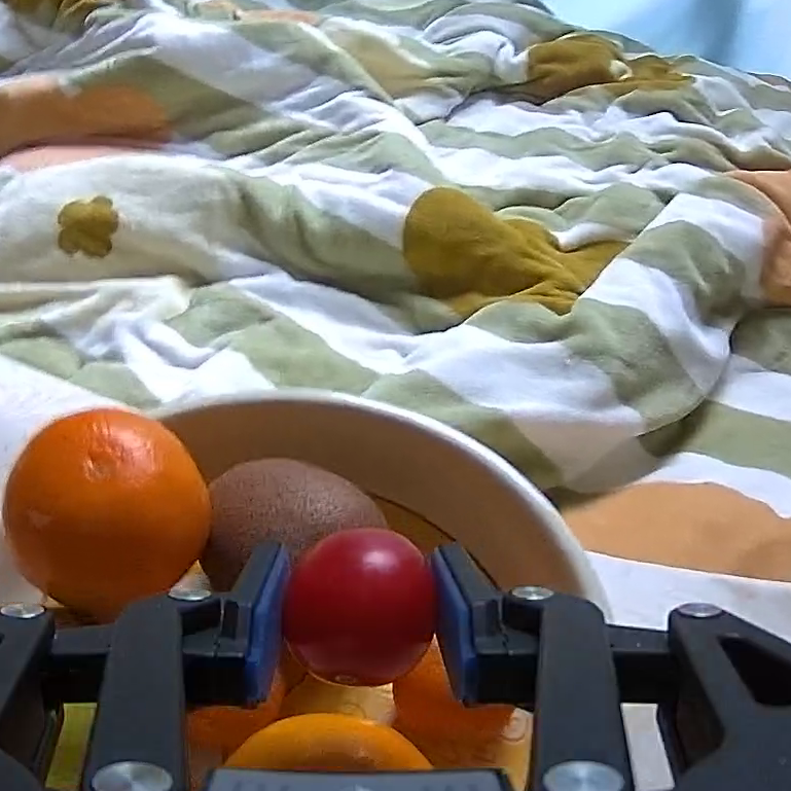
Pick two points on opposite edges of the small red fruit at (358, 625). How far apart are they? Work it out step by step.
Actual span ≈ 2.7 cm
Edges: (358, 529), (358, 683)
Span in pixels = 683 - 529 = 154 px
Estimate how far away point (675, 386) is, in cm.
49.3
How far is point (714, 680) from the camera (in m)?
0.07
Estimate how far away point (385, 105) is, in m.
0.77
